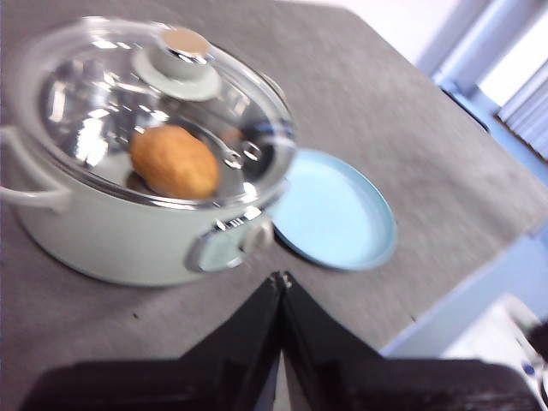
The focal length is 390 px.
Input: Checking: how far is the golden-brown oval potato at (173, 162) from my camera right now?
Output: ~0.343 m
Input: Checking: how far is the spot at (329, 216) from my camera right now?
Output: ~0.525 m
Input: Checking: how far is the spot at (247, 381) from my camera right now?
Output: ~0.074 m
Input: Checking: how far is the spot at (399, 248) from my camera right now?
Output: ~0.544 m
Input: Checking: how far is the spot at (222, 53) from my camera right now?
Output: ~0.425 m
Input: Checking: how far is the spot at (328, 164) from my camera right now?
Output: ~0.582 m
